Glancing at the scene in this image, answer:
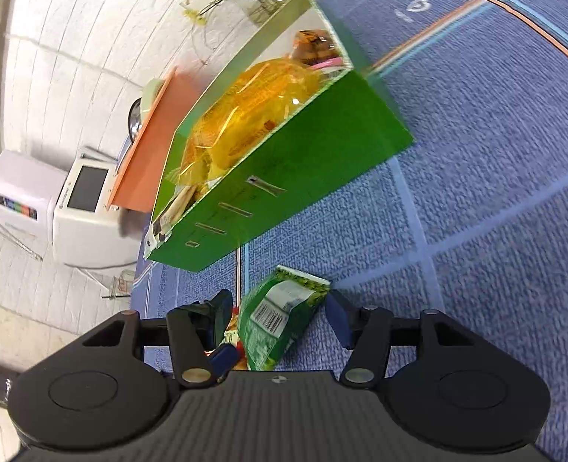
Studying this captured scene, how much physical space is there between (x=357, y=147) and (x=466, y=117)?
7.0 cm

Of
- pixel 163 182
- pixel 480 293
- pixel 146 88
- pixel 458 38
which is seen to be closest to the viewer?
pixel 480 293

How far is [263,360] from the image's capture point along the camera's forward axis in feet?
0.44

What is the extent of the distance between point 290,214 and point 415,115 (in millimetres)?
116

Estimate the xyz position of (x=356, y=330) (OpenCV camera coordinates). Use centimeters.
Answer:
(2.5, 3.4, 8.9)

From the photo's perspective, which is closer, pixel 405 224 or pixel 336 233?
pixel 405 224

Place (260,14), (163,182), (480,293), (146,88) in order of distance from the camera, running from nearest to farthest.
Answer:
(480,293), (163,182), (260,14), (146,88)

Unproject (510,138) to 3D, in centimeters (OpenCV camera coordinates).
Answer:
(11.6, -4.6, 10.1)

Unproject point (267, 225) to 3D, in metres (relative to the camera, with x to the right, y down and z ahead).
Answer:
(-0.013, -0.005, 0.225)

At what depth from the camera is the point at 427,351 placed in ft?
0.20

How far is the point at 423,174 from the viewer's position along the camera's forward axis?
0.14 metres

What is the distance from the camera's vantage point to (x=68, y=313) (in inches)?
32.21

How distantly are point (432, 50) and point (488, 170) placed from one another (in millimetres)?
110

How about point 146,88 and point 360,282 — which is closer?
point 360,282

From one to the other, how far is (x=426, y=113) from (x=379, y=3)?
7.38 inches

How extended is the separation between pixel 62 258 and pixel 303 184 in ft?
3.42

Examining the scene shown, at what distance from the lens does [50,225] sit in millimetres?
631

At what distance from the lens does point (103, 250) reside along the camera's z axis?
75.2 centimetres

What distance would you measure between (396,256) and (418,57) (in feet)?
0.49

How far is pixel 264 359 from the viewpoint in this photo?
133 millimetres

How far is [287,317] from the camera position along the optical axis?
0.13 metres

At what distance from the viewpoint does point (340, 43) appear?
0.12 metres

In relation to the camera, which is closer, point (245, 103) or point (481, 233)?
point (481, 233)
